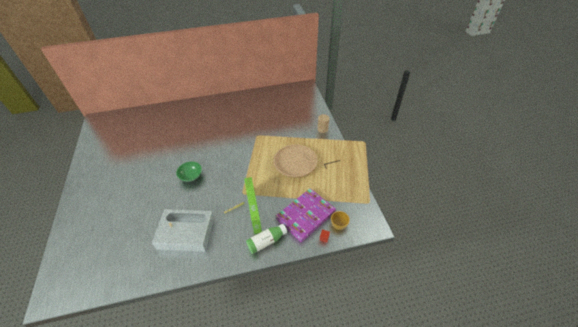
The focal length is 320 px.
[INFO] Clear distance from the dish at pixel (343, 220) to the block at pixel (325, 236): 2.7cm
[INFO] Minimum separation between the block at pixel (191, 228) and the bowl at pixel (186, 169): 12.7cm
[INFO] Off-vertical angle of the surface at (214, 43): 0°
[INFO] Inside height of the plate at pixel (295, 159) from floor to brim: 1.8cm
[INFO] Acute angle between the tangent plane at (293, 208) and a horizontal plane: 0°
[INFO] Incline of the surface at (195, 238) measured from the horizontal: 0°
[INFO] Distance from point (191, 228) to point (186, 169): 27.5cm
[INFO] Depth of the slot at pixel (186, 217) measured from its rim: 3.4cm
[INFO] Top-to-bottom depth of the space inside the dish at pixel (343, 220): 2.3cm
